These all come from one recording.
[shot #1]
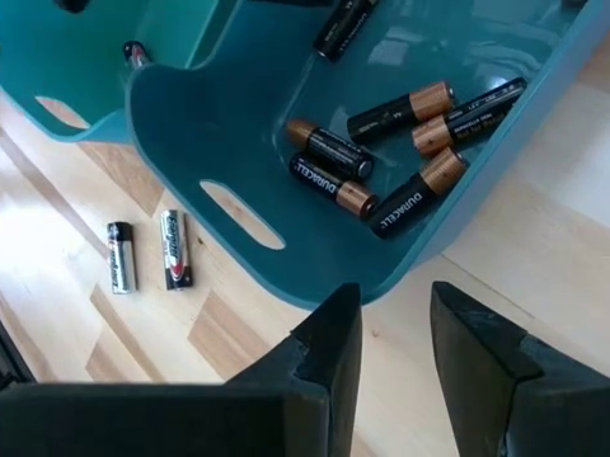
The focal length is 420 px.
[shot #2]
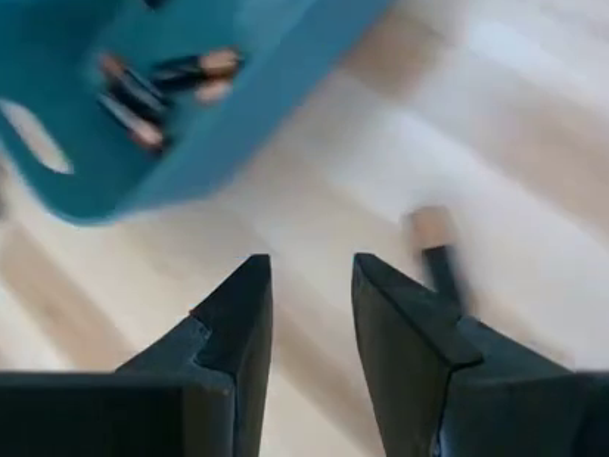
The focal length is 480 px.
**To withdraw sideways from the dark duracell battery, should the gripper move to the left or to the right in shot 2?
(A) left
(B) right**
(B) right

